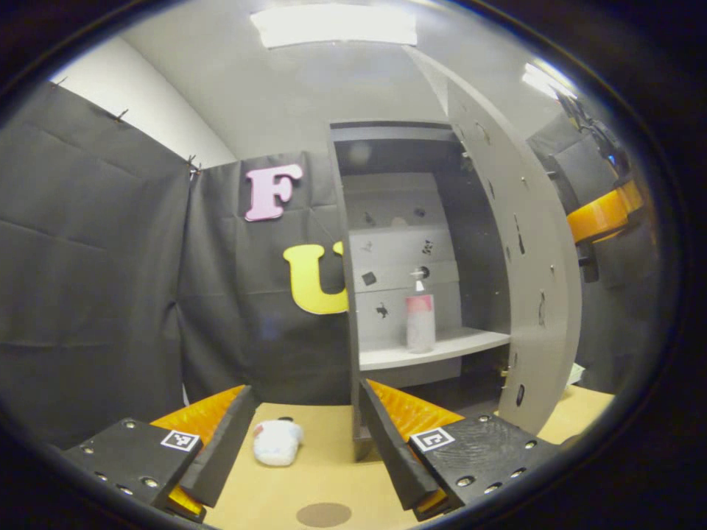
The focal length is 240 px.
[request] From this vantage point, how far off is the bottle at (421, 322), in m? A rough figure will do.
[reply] 0.49
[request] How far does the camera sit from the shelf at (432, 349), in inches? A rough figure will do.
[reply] 19
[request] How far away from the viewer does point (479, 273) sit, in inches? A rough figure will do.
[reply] 24
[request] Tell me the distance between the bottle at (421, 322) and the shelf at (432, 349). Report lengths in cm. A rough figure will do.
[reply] 9
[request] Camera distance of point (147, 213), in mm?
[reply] 708
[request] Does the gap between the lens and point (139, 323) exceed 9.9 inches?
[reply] Yes.
